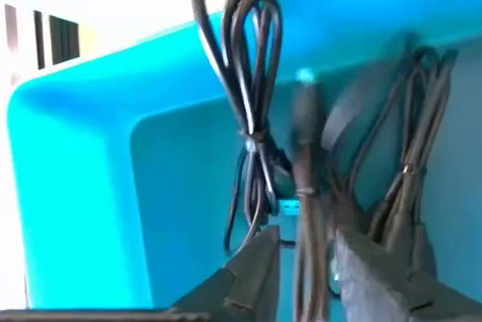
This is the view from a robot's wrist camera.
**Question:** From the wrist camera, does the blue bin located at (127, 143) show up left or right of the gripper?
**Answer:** Left

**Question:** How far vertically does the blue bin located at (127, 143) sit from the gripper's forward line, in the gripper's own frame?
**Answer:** 11 mm up

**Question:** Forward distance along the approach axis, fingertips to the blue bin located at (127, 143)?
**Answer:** About 104 mm

